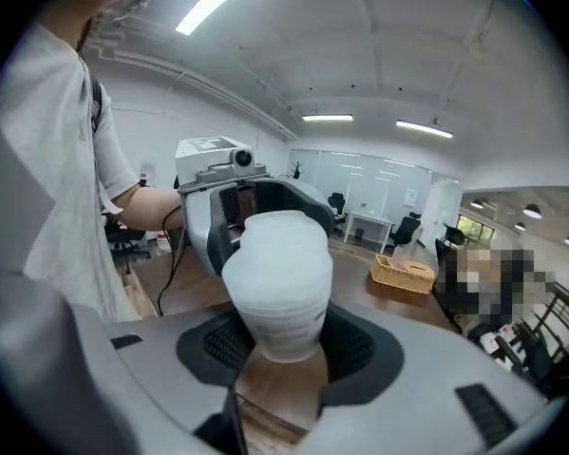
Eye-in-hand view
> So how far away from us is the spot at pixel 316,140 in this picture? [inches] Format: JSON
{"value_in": 158.1}
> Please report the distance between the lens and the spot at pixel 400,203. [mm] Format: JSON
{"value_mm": 3085}
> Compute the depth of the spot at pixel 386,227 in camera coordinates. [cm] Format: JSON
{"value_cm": 331.9}
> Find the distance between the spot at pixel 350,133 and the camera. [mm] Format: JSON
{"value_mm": 3431}
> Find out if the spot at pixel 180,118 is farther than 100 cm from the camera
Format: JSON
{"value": true}
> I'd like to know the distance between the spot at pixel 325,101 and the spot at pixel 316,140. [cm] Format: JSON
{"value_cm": 124.2}
